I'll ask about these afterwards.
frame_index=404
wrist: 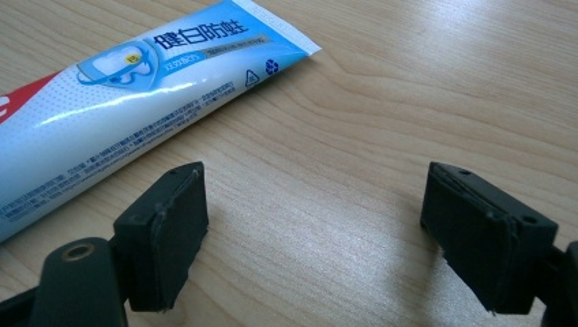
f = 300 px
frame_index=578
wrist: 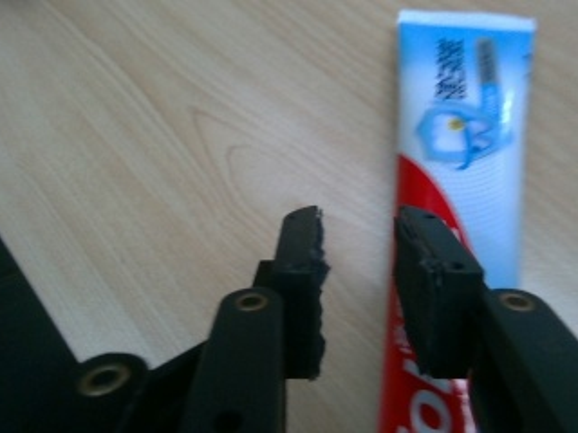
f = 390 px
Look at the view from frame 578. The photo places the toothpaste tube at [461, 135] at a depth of 14 centimetres.
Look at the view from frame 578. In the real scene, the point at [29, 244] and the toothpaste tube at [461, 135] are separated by 19 centimetres, point to point.
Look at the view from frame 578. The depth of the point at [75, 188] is 19 centimetres.
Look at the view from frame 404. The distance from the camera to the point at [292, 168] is 12 centimetres.
